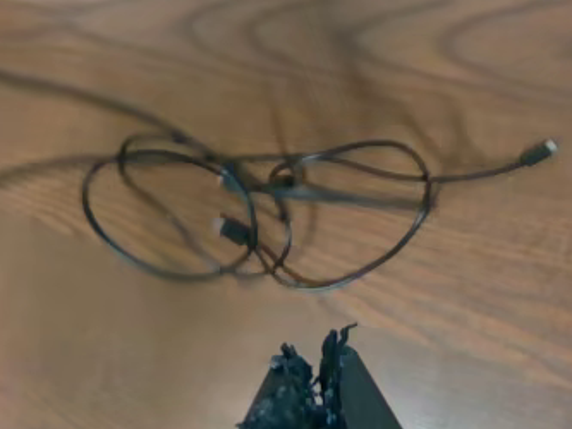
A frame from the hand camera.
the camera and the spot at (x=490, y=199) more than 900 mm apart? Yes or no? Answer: No.
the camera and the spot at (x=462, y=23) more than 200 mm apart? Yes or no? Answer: Yes.
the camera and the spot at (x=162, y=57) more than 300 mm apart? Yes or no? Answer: Yes.
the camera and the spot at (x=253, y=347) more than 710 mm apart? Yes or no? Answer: No.
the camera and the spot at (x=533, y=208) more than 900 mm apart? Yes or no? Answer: No.
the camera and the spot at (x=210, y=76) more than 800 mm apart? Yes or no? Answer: No.
